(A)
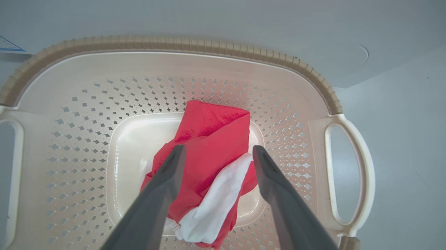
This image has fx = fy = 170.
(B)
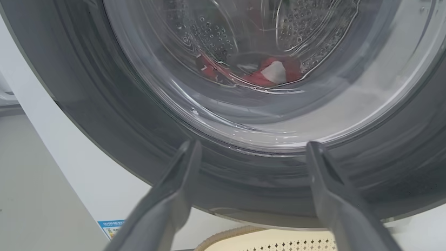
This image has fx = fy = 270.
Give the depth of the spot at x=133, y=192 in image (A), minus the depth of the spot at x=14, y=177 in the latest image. -0.375 m.
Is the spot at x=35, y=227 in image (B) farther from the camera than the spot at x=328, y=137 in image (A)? Yep.
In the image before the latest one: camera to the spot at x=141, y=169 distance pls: 0.220 m.
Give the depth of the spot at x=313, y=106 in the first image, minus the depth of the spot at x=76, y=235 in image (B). -0.357 m.
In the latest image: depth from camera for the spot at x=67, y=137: 0.357 m.
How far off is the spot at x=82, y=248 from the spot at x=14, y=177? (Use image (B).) 0.239 m.
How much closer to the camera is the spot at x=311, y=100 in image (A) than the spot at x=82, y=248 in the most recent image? 0.340 m.
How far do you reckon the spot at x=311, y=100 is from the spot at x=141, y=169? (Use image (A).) 0.211 m.
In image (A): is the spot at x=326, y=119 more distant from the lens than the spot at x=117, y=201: Nope.
